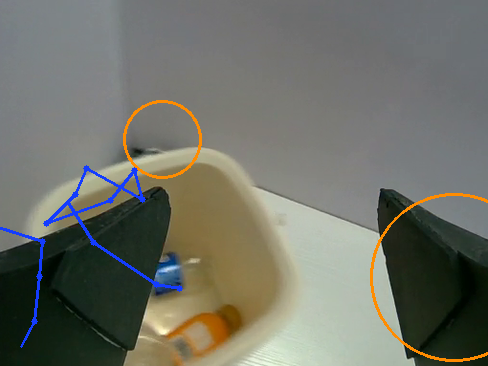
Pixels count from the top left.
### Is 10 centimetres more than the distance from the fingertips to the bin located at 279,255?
no

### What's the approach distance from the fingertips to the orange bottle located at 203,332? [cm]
4.4 centimetres

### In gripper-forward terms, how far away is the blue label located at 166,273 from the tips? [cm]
11.9 centimetres

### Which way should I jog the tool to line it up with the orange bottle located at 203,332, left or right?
left

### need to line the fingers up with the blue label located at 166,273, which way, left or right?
left

